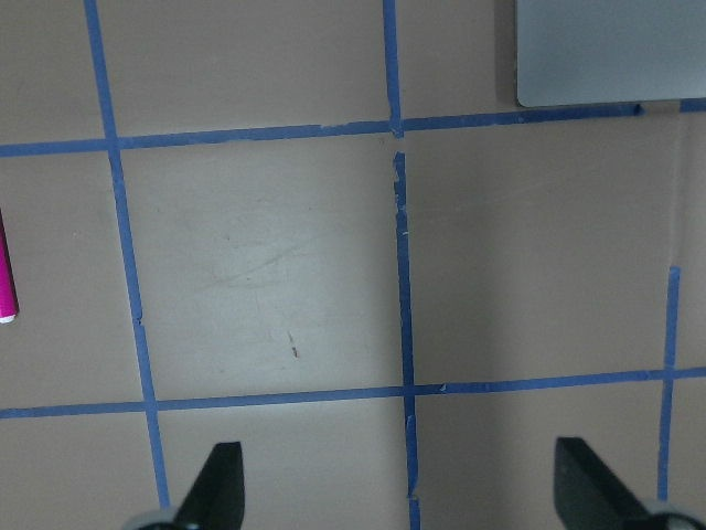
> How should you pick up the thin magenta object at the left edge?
Pinch it gently across its narrow sides.
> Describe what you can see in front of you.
I see a pale, flat surface marked into a grid with strips of blue tape. A flat grey object with a rounded corner is partly in view at the top right, and part of a thin magenta object shows at the left edge. My two dark gripper fingers are visible at the bottom.
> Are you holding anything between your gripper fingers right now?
No, there is nothing between my gripper fingers.
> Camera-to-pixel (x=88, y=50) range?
approx. 41.7 cm
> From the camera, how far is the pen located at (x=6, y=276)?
approx. 44.8 cm
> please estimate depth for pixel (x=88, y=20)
approx. 41.2 cm
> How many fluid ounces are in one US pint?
There are 16 US fluid ounces in one US pint.
